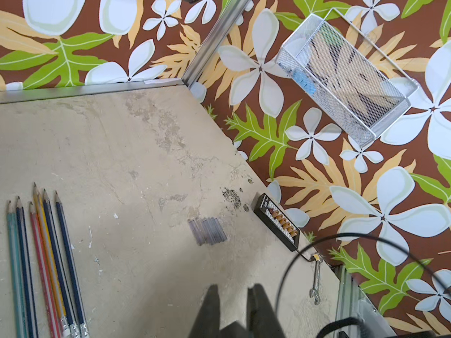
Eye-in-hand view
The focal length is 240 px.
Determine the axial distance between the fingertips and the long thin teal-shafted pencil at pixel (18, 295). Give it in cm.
I'd say 11.1 cm.
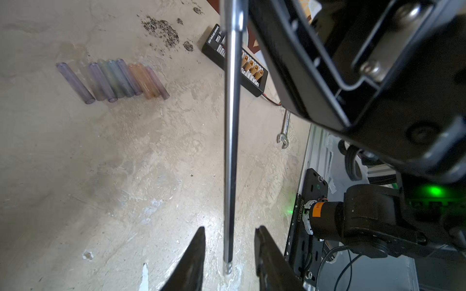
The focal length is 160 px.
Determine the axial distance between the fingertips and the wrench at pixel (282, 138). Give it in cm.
I'd say 26.1 cm.
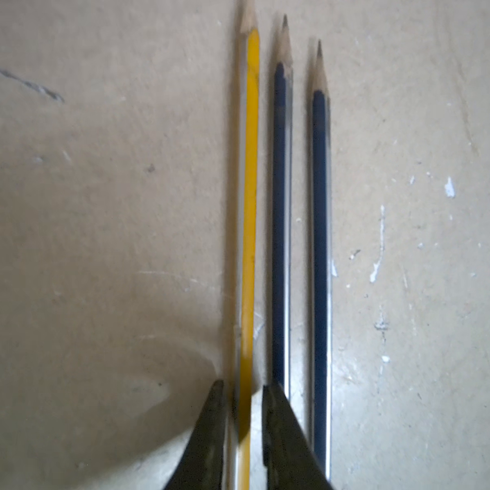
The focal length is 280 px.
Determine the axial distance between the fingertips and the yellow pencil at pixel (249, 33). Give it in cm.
I'd say 5.4 cm.
